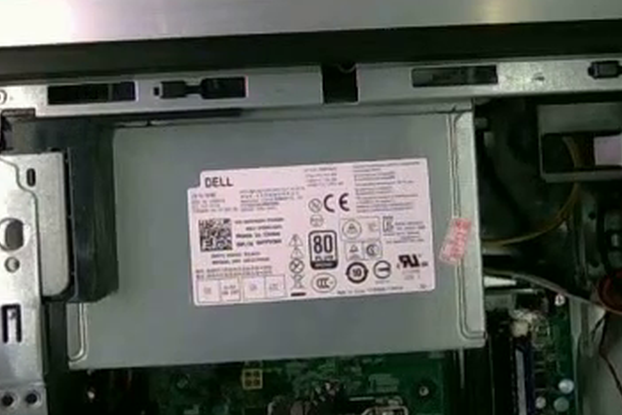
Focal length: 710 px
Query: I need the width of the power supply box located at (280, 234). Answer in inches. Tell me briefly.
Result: The physical width of the power supply box located at (280, 234) comes out to 3.0 inches.
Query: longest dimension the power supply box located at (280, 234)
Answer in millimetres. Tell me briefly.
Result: Physically, the power supply box located at (280, 234) is about 114 millimetres in length.
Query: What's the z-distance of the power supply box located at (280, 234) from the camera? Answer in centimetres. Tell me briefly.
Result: The power supply box located at (280, 234) appears at a camera distance of 22.3 centimetres.
